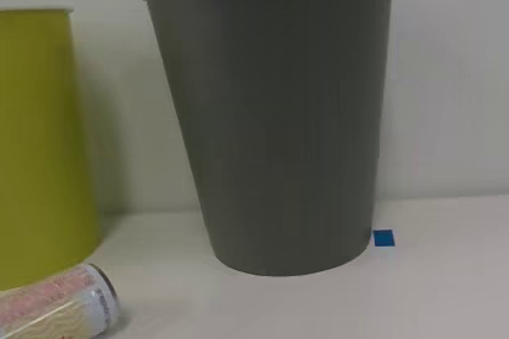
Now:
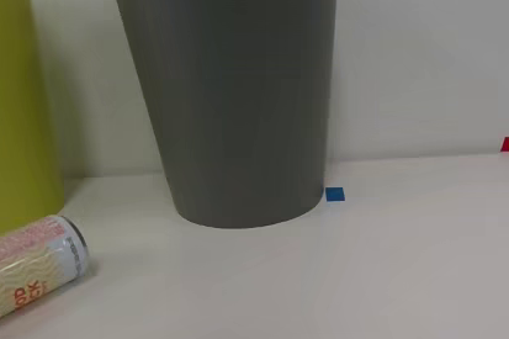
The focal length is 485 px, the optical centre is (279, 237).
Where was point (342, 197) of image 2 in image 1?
[391, 242]
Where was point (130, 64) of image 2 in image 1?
[170, 100]
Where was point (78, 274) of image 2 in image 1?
[107, 327]
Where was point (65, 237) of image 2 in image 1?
[95, 288]
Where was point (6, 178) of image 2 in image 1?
[41, 219]
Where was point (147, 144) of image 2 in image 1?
[186, 181]
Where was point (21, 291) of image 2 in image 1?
out of view
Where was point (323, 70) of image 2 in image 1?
[373, 107]
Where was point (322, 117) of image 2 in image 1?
[371, 157]
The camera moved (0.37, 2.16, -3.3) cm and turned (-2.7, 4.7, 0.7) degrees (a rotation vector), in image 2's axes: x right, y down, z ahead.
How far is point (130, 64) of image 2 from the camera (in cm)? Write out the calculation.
In image 1: (170, 100)
Lens distortion: small
Corrected for the turn = (170, 100) rotated by (2.7, -4.7, -0.7) degrees = (123, 73)
Parallax in y = 73 - 64 = 9 px, too small to triangulate
Estimated depth ≈ 54.6 cm
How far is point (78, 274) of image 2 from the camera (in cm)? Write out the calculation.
In image 1: (107, 327)
Lens distortion: small
Corrected for the turn = (107, 327) rotated by (2.7, -4.7, -0.7) degrees = (63, 309)
Parallax in y = 309 - 274 = 35 px
Pixels from centre = 309 - 237 = 72 px
Depth = (focal length × move down - pixels from centre × move ahead) / parallax = (485 × 2.16 - 72 × (-3.3)) / 35 = (1047.6 - (-237.6)) / 35 = 1285.2 / 35 = 36.7 cm
